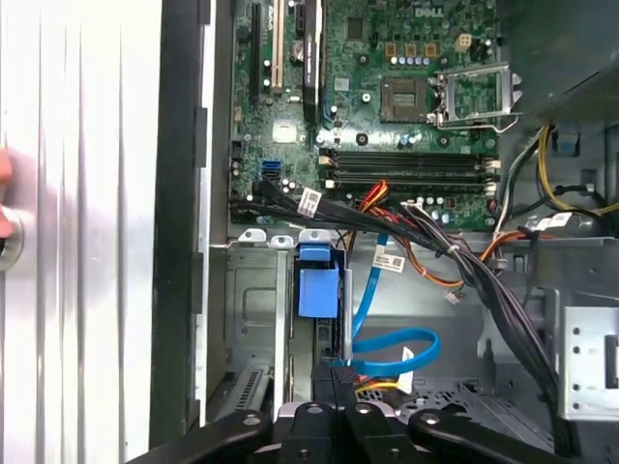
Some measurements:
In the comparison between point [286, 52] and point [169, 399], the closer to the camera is point [169, 399].
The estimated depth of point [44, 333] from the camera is 0.370 metres.
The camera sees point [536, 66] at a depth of 0.306 metres.
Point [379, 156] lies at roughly 0.345 metres from the camera.
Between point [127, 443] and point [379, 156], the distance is 0.365 metres.
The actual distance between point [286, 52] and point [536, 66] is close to 0.211 metres.
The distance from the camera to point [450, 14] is 0.356 metres.
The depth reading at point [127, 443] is 0.370 metres.
